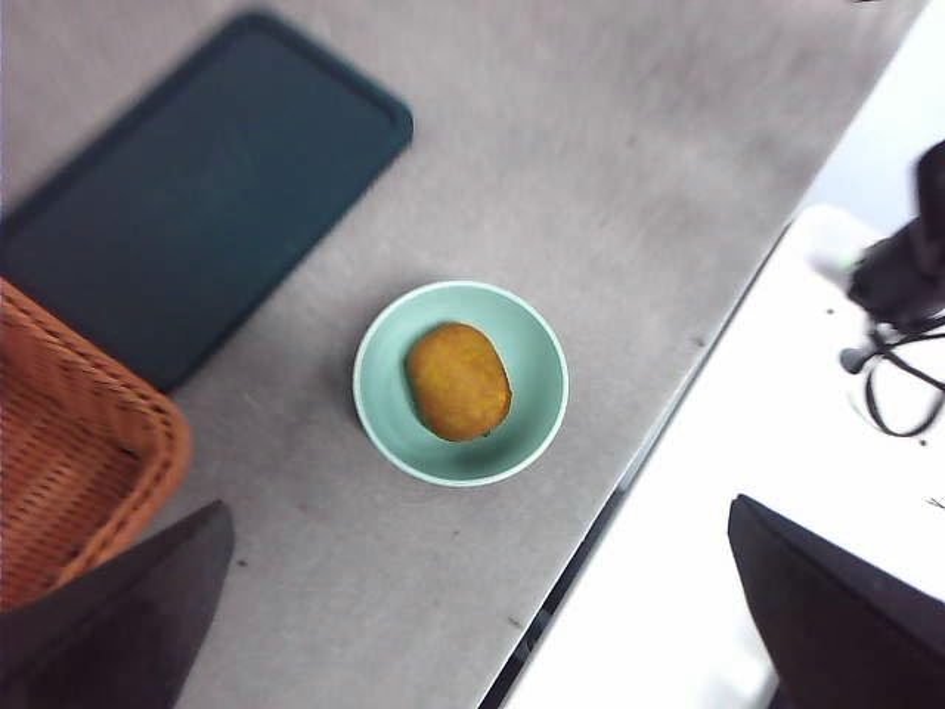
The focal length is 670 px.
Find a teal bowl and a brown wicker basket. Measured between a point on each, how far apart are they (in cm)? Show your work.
Teal bowl: pixel (520, 333), depth ~ 41.0 cm
Brown wicker basket: pixel (93, 443), depth ~ 38.6 cm
Offset across the image ~ 25.4 cm
Depth offset = 41.0 - 38.6 = 2.4 cm
Straight-line distance = sqrt(offset across the image**2 + depth offset**2) = sqrt(25.4**2 + 2.4**2) = 25.5 cm
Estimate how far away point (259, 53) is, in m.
0.49
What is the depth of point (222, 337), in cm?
42.1
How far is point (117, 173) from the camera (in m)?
0.45
